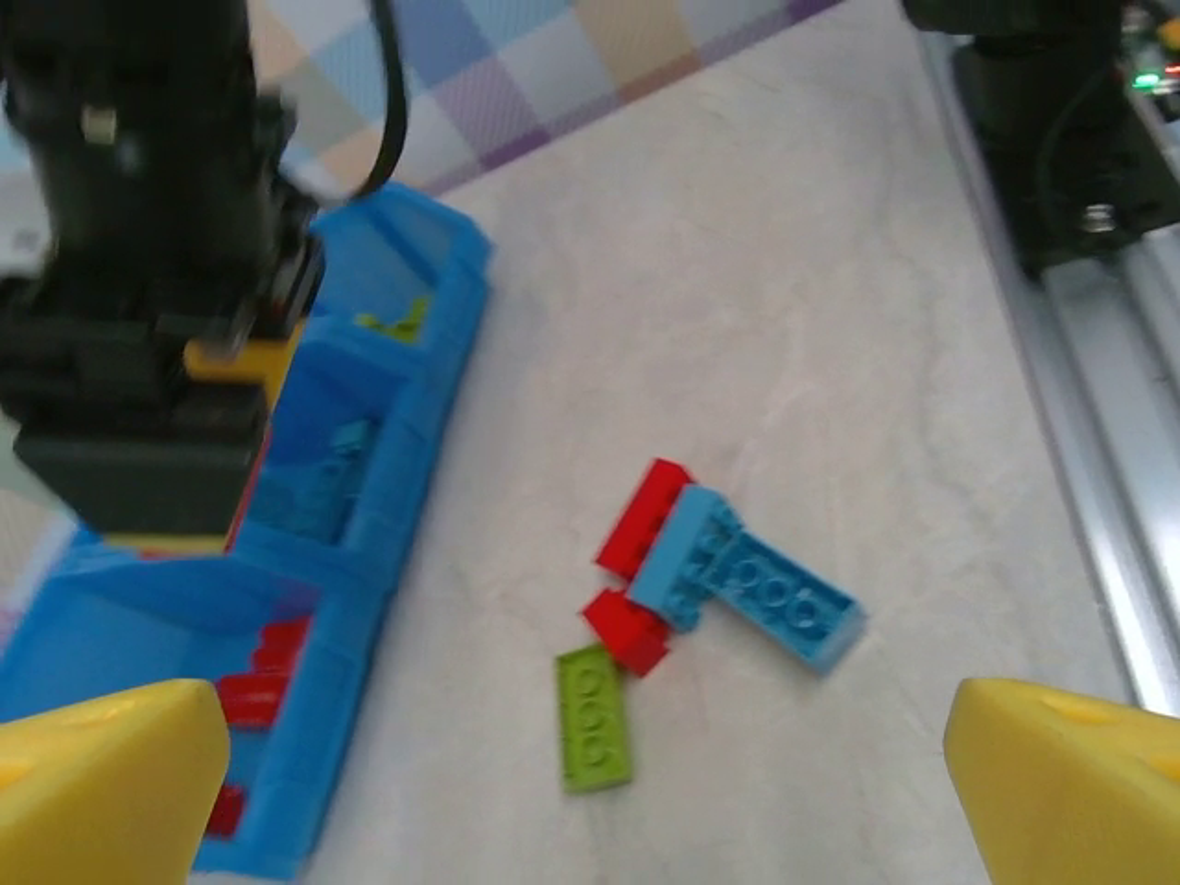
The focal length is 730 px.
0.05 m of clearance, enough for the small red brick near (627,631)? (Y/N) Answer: Y
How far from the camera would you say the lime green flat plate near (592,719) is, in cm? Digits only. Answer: 33.3
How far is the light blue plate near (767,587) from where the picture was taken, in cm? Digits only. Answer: 31.4
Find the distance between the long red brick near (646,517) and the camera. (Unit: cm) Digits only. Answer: 35.5
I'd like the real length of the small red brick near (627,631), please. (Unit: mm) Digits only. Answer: 41
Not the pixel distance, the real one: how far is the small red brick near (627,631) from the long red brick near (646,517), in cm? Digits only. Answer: 5.7
